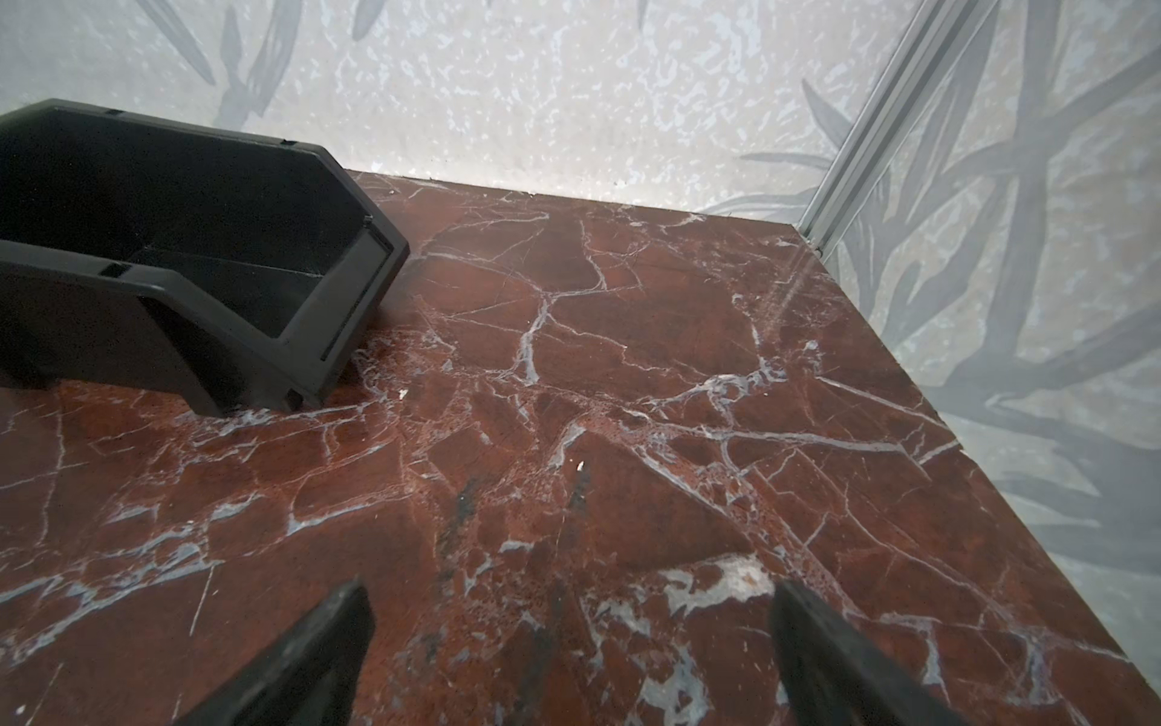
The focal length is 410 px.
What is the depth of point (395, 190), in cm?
36.4
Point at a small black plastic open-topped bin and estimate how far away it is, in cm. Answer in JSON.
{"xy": [203, 258], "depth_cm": 27.2}
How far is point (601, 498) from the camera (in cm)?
19.9
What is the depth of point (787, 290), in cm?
35.1
